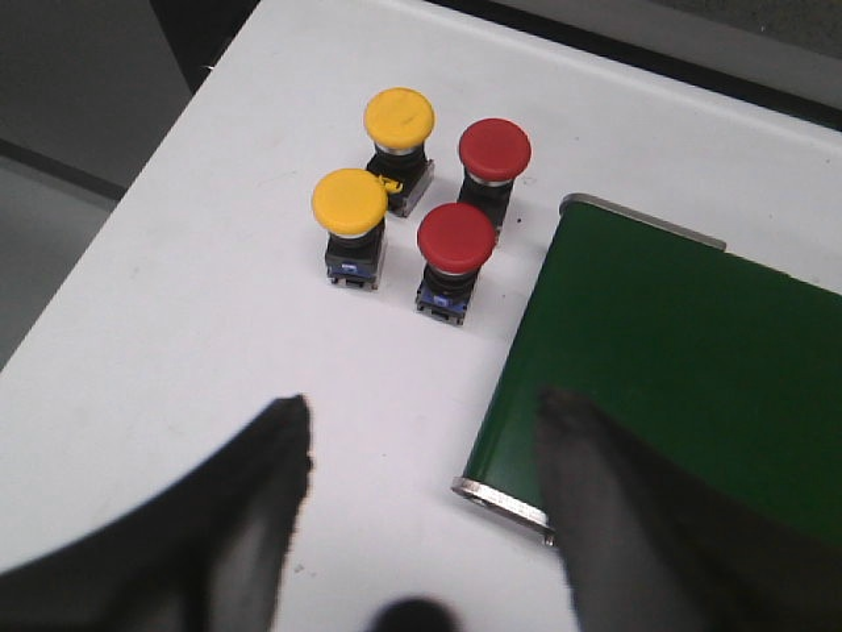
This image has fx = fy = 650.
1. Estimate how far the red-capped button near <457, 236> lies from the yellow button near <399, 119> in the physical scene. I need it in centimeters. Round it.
~8 centimeters.
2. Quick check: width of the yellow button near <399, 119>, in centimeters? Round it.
~4 centimeters.
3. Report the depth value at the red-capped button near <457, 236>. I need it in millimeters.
~318 millimeters.
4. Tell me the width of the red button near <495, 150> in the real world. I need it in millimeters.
~37 millimeters.
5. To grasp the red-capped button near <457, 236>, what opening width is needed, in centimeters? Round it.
~4 centimeters.
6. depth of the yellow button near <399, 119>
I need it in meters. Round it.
~0.35 meters.
